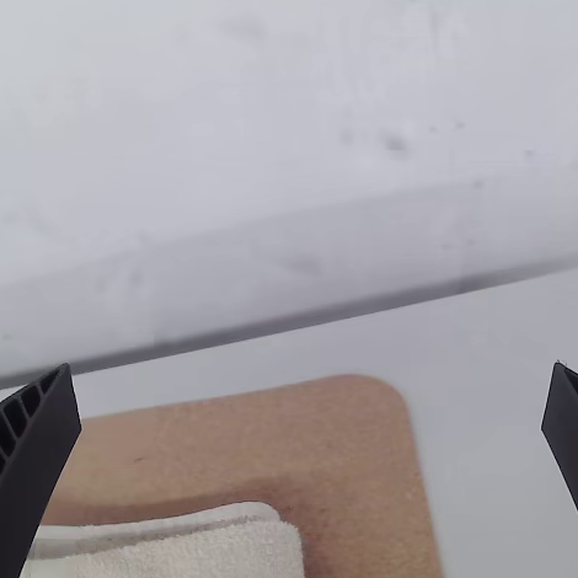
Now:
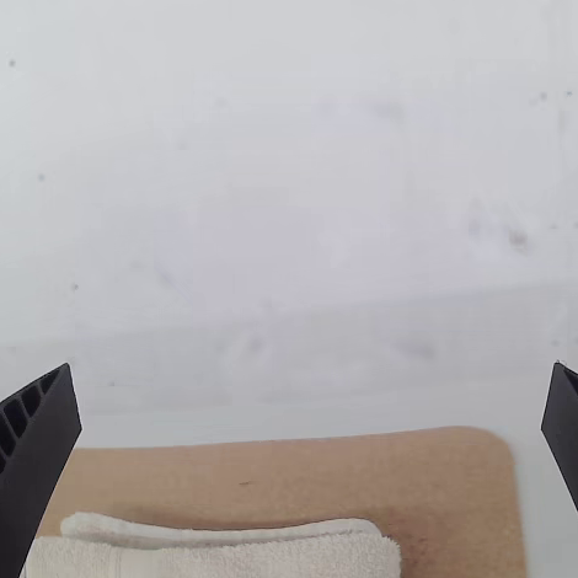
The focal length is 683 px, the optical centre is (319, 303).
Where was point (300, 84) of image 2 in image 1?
[153, 14]
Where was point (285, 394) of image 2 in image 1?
[173, 323]
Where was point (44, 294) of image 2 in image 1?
out of view
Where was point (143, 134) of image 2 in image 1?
[0, 88]
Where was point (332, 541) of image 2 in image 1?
[228, 533]
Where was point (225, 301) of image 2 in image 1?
[100, 241]
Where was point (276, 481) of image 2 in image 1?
[167, 454]
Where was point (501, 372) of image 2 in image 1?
[391, 279]
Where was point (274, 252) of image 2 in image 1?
[143, 186]
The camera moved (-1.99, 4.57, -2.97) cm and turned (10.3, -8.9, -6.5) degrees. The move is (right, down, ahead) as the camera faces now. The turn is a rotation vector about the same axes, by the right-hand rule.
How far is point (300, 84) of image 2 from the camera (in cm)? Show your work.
Match in image 1: (153, 14)
Lens distortion: too large to triangulate
Depth by eye ≈ 66.6 cm
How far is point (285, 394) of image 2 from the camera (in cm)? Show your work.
Match in image 1: (173, 323)
Lens distortion: small
Corrected for the turn = (173, 323) rotated by (-10.3, 8.9, 6.5) degrees = (271, 435)
Parallax in y = 435 - 394 = 41 px
Pixels from centre = 435 - 303 = 132 px
Depth = (focal length × move down - pixels from centre × move ahead) / parallax = (683 × 4.57 - 132 × (-2.97)) / 41 = (3121.31 - (-392.04)) / 41 = 3513.35 / 41 = 85.7 cm
